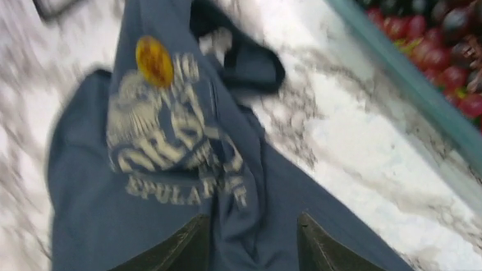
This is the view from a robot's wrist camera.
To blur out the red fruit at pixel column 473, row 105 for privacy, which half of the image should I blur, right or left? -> right
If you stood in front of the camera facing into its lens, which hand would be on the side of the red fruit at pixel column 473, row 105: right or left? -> left
